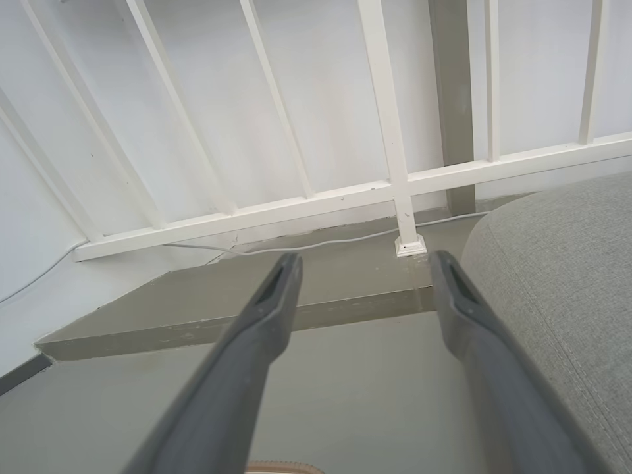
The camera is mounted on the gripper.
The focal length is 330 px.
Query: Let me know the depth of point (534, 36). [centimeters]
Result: 65.1 cm
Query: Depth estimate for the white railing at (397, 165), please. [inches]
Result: 25.6 in
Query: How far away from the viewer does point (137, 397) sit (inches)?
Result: 28.5 in
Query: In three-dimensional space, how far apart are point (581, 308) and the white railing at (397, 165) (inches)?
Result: 18.9 in
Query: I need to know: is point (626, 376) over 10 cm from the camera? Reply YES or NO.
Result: YES
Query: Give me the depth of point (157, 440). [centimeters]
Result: 5.8 cm
